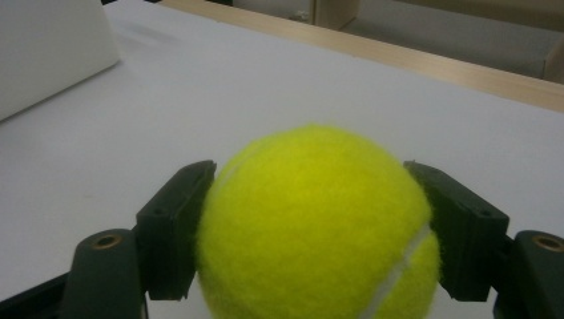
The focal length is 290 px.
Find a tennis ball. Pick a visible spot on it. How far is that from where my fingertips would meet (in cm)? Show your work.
Where the fingertips would meet: pixel (304, 176), depth ≈ 11.2 cm
Tennis ball: pixel (318, 247), depth ≈ 6.3 cm
Ahead = object depth − fingertip depth = 6.3 − 11.2 = -4.9 cm
Right of the fingertips ≈ -0.1 cm
Down from the fingertips ≈ 1.3 cm
Distance = √(ahead² + right² + down²) = √((-4.9)² + (-0.1)² + 1.3²) = 5.1 cm
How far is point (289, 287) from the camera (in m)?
0.062
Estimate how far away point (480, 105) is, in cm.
26.1
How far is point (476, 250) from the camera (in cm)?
6.8
